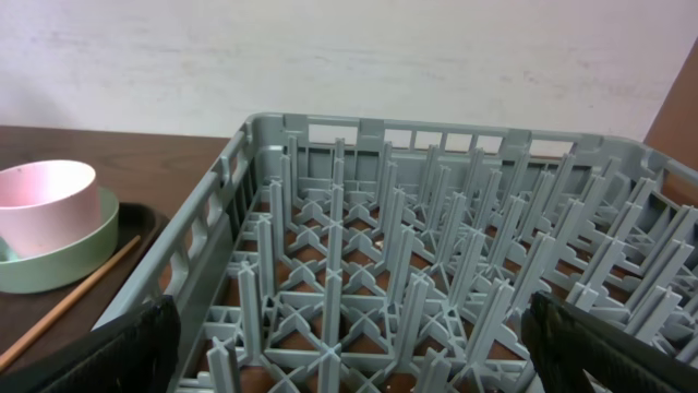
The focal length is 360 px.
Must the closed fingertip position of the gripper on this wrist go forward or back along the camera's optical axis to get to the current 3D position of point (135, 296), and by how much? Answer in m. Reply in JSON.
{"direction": "forward", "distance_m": 0.085}

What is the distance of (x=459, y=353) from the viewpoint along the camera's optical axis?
260mm

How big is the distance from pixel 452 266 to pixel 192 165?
393 mm

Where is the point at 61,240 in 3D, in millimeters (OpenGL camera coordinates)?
(-232, -37, -286)

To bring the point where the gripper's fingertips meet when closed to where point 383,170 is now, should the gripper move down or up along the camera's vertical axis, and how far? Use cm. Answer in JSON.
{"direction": "up", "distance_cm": 6.4}

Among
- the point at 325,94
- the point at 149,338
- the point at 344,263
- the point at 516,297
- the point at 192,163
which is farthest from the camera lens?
the point at 325,94

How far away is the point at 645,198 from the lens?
1.221 ft

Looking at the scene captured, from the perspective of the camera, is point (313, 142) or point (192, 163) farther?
point (192, 163)

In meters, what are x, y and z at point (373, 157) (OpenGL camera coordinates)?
(0.036, 0.048, -0.453)

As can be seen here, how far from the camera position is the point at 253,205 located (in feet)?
1.345

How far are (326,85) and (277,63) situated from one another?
84mm

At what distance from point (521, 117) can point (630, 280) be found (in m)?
0.324

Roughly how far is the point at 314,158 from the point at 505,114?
0.345 m

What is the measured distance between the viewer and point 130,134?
23.71 inches

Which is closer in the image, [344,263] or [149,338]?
[149,338]

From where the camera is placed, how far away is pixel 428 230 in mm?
391

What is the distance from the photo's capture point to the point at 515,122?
23.49 inches

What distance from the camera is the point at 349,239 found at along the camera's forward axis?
368 mm

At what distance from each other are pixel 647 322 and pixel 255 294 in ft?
0.919

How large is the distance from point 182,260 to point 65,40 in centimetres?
52.2

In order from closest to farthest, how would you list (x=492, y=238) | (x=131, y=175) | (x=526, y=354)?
1. (x=526, y=354)
2. (x=492, y=238)
3. (x=131, y=175)

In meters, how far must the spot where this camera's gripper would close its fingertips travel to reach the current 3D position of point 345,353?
0.179

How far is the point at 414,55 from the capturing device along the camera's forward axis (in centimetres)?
54.9

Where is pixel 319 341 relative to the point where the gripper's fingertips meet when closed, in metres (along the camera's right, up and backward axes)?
(-0.020, -0.073, -0.166)

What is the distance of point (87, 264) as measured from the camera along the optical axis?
0.311 meters

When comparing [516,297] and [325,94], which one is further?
[325,94]

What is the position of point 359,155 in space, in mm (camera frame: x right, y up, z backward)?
(17, 50, -452)
